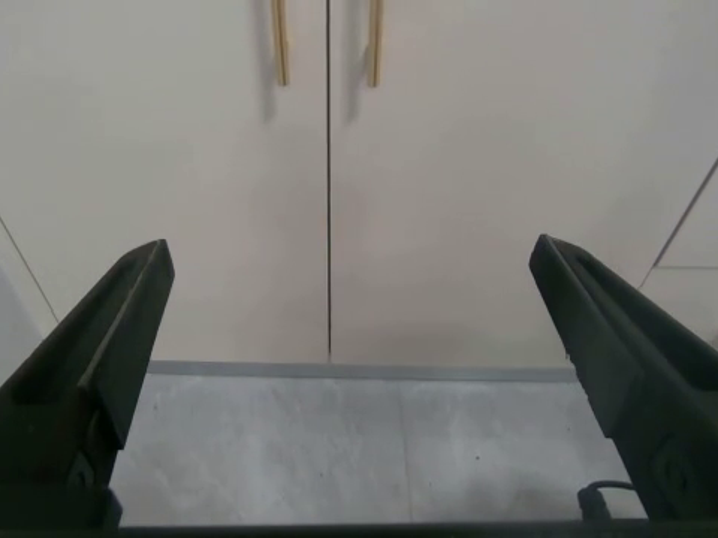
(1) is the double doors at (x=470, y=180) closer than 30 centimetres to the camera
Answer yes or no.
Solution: No
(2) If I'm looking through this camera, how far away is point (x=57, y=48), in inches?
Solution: Close to 16 inches.
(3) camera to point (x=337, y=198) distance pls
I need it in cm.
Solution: About 54 centimetres.
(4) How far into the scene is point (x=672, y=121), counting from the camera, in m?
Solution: Estimated at 0.50 metres.
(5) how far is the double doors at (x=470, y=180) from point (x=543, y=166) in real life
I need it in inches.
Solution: Around 3 inches, point to point.
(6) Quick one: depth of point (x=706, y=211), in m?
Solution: It's roughly 0.58 metres from the lens.
